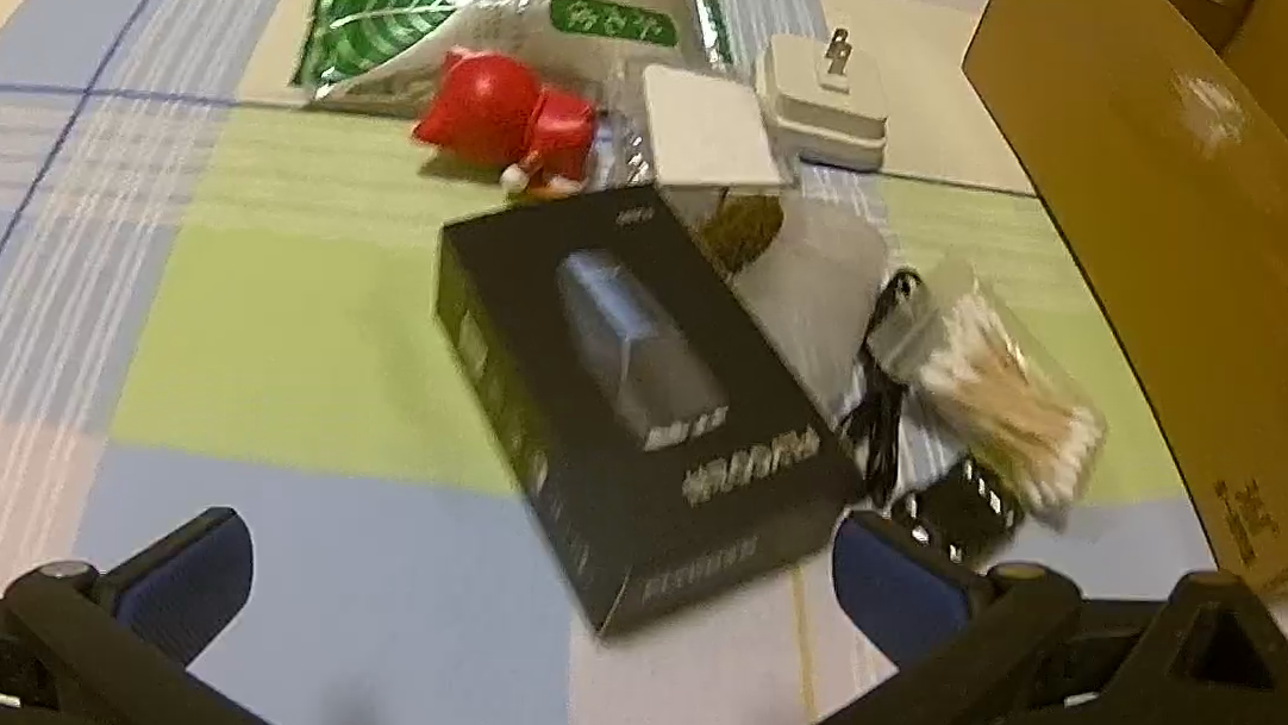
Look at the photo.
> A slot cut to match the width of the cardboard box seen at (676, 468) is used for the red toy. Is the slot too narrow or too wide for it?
too wide
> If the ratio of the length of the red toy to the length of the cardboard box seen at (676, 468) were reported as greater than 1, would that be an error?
yes
